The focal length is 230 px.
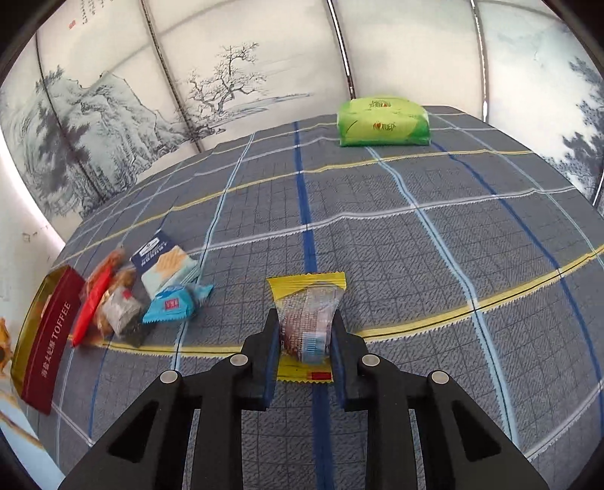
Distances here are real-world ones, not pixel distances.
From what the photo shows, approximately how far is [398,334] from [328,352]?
0.049m

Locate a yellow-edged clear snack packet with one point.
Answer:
[308, 316]

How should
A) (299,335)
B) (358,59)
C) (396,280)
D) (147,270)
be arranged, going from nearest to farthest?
(299,335), (396,280), (147,270), (358,59)

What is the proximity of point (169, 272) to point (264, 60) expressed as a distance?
607mm

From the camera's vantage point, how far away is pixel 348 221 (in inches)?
7.83

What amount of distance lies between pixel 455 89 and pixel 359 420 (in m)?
0.853

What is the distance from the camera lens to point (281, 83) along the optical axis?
0.511 m

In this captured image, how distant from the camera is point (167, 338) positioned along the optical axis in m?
0.156

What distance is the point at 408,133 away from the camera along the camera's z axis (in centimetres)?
26.8

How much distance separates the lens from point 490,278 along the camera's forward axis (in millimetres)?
125

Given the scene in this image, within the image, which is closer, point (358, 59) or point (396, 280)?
point (396, 280)

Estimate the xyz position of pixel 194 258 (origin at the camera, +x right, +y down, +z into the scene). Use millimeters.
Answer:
(-109, 2, 217)

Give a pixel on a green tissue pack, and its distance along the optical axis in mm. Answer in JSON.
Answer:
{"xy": [383, 123], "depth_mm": 270}

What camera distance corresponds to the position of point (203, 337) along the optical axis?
5.94 inches

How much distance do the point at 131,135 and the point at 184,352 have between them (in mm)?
790

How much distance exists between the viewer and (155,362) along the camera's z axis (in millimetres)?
142

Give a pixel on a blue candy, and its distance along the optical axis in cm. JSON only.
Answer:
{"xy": [174, 303], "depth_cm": 13.9}

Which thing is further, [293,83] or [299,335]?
[293,83]

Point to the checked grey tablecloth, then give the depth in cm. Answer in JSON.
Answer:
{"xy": [433, 234], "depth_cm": 16.6}

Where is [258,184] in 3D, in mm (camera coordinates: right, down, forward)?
(-58, -92, 289)

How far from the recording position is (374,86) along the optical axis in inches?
19.96

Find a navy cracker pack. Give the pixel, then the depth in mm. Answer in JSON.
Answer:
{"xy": [162, 259], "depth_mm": 204}
